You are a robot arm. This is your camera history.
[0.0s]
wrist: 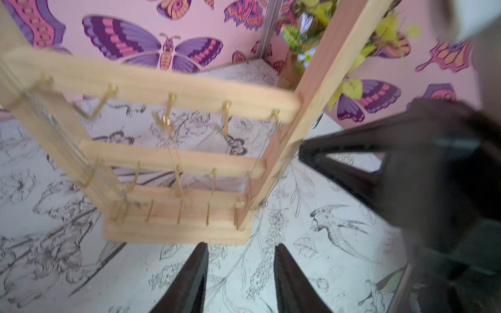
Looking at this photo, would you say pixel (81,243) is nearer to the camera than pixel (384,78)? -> yes
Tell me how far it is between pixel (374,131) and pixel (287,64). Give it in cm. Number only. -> 41.6
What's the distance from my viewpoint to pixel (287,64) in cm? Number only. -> 48.2
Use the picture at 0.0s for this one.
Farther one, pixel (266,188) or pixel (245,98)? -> pixel (266,188)
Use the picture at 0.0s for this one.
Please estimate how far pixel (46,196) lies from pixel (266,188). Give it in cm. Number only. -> 38.2
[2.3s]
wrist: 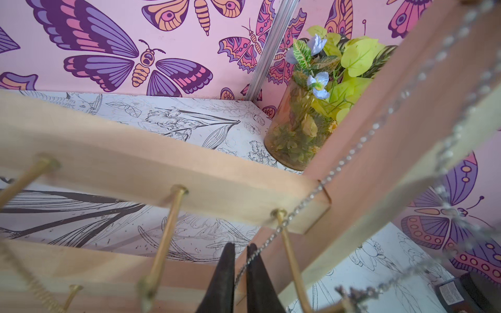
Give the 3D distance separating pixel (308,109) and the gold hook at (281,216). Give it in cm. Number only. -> 33.7
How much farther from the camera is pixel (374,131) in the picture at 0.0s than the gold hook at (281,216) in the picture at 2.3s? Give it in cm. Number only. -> 5.2
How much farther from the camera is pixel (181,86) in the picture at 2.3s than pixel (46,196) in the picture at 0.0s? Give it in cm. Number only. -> 21.0
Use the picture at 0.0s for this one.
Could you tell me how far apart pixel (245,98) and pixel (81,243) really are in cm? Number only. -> 34.3
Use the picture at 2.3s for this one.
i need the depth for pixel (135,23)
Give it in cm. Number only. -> 37.0
